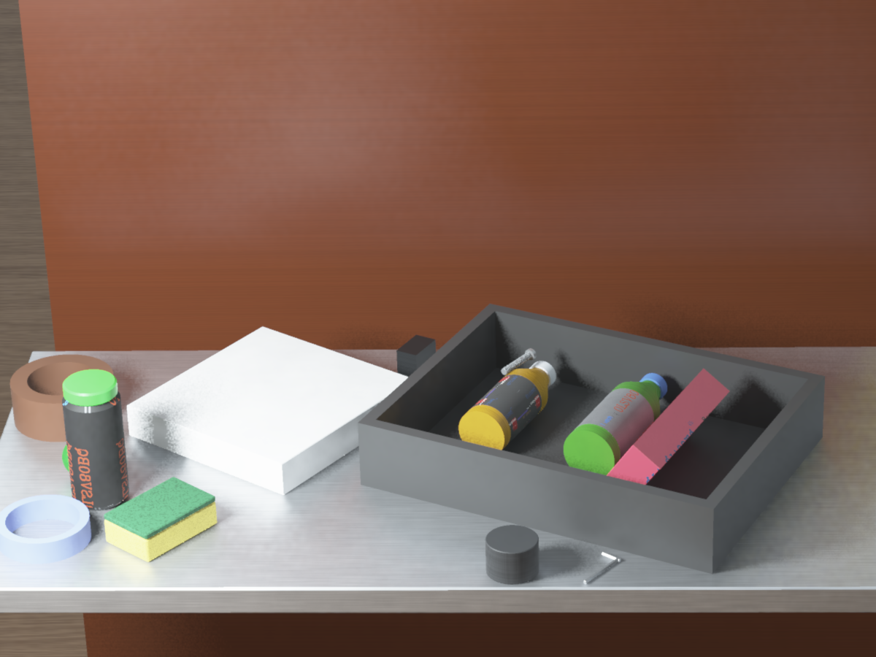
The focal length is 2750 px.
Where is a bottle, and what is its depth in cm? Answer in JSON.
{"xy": [615, 425], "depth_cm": 286.5}
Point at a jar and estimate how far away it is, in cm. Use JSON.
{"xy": [95, 439], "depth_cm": 281.4}
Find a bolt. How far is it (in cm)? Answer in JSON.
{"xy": [520, 360], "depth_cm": 299.8}
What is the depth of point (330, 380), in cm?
301.4
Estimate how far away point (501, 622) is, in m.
3.531
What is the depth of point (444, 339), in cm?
334.4
